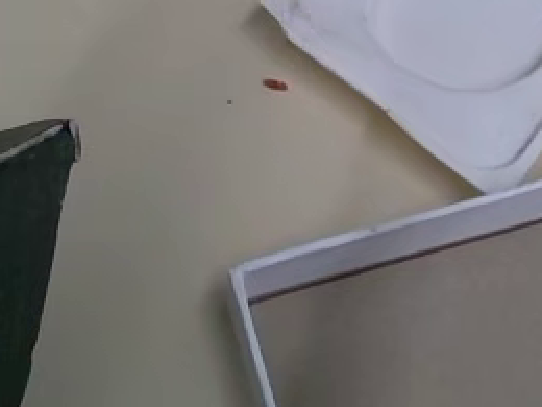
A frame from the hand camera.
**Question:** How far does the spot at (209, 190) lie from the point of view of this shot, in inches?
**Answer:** I'd estimate 8.7 inches.

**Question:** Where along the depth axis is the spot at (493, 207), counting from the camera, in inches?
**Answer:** Estimated at 8.1 inches.

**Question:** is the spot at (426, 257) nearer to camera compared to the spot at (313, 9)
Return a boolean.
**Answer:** True

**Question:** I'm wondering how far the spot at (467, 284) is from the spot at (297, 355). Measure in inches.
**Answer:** My estimate is 1.8 inches.

